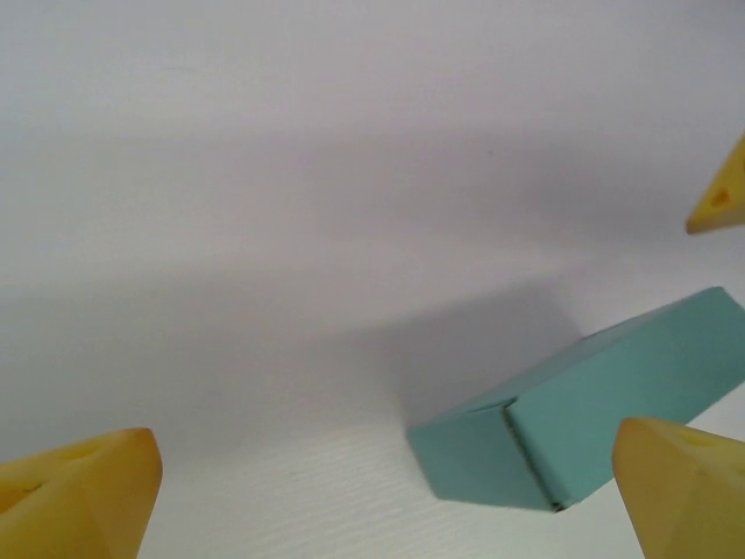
The paper box at <529, 445> appears at a camera distance of 15.7 centimetres.
The left/right gap between the gripper fingers and the paper box at <529, 445> measures 5.3 centimetres right.
